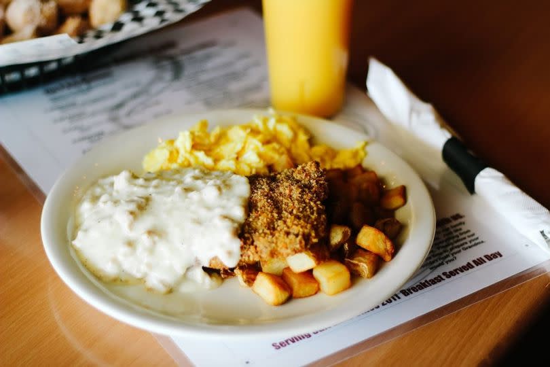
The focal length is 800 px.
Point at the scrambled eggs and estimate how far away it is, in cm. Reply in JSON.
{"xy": [248, 149], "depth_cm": 68.2}
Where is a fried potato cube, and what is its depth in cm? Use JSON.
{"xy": [332, 276], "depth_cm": 56.7}
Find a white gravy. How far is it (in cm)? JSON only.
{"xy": [161, 225], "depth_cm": 59.2}
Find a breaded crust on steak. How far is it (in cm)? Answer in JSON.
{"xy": [286, 213], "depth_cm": 59.1}
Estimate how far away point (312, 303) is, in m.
0.570
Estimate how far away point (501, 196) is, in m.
0.665
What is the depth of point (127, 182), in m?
0.631
